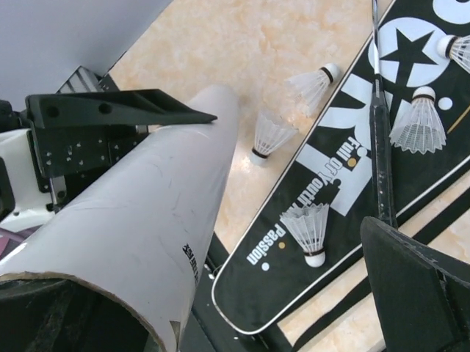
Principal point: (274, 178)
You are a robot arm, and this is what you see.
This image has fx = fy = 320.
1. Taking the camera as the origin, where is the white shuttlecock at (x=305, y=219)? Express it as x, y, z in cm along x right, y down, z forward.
(3.8, 5.0, 38.7)
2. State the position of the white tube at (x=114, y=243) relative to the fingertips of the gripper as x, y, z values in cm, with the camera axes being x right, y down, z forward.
(-4.6, 0.0, -4.9)
